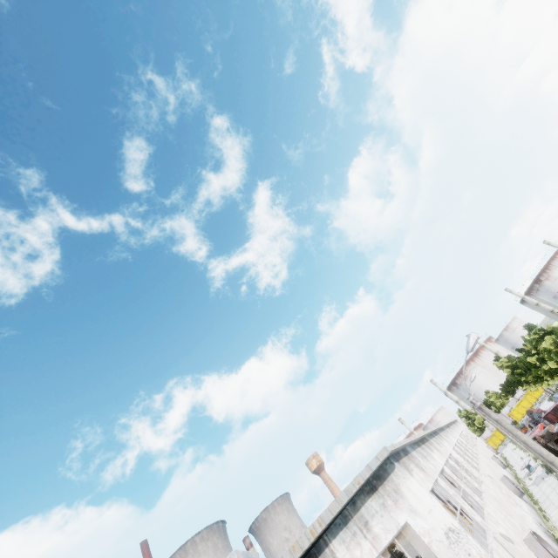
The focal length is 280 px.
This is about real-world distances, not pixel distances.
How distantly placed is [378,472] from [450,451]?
1713cm

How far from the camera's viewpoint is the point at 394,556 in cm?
3316

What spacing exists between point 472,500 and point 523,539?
2.58m

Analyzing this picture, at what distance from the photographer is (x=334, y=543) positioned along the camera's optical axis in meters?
12.6

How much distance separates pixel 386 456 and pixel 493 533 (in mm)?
6747

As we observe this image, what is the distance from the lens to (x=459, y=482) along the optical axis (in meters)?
17.5

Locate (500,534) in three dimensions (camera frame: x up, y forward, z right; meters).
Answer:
(-12.56, 13.74, 10.89)

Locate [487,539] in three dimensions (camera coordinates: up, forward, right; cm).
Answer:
(-1165, 1249, 935)

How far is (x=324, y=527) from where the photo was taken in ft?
40.9

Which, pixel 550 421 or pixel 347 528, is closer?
pixel 347 528

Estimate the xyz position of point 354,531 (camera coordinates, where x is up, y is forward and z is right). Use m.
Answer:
(-11.17, 12.35, 3.34)

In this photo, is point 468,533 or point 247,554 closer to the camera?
point 247,554

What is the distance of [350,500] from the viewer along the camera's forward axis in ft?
42.9

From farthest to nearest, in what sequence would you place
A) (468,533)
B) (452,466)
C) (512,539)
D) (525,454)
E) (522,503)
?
(525,454) → (522,503) → (452,466) → (512,539) → (468,533)

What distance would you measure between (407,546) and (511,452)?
46.5 metres

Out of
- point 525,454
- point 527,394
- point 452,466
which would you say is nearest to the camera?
point 452,466

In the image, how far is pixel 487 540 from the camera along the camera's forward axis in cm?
1231

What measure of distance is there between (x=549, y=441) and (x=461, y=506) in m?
26.3

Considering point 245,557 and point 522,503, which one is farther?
point 522,503

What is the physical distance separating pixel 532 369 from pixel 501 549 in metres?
48.5

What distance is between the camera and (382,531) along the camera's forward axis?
466 inches

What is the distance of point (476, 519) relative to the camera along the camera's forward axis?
1377 cm

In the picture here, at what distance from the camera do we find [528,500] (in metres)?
30.6
